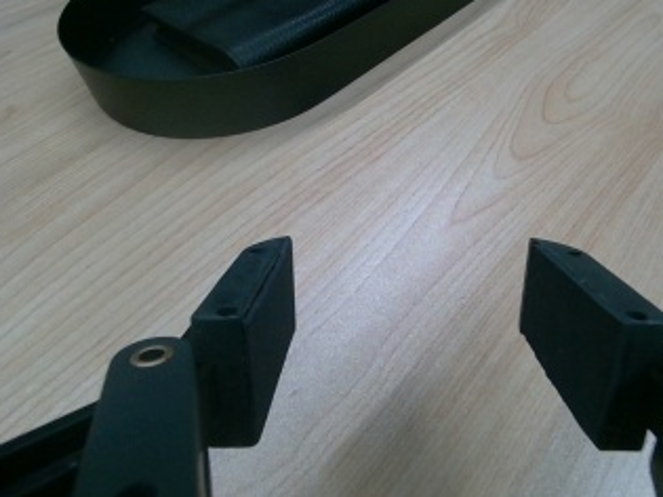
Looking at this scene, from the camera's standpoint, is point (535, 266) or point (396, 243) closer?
point (535, 266)

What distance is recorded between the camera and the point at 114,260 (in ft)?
0.574

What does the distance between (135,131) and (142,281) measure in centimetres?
9.1

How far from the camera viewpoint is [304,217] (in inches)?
7.04

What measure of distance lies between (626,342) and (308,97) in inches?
7.16

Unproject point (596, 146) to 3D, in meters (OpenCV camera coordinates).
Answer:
(0.114, -0.044, 0.186)

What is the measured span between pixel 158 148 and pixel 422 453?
0.560 feet

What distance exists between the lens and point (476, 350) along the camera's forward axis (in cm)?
13.8

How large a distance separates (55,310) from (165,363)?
12.0 cm

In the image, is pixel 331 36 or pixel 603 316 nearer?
pixel 603 316

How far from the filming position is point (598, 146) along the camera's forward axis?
0.611ft

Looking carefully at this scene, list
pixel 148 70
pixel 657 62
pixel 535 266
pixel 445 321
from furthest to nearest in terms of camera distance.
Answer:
pixel 148 70
pixel 657 62
pixel 445 321
pixel 535 266

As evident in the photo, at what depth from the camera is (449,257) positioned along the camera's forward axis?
0.524 feet

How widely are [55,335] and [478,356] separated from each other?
0.453ft

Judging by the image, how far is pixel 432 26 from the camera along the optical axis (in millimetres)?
255

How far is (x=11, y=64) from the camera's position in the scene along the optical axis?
272 mm

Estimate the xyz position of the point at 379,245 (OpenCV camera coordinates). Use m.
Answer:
(0.018, -0.001, 0.167)

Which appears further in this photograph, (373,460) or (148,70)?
(148,70)

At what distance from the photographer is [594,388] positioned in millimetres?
70

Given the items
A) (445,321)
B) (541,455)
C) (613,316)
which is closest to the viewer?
(613,316)

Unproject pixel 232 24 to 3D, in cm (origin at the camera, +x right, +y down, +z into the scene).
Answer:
(-5.0, -11.4, 23.4)

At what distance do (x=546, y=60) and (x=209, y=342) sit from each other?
233 mm

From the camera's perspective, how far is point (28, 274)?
0.573ft
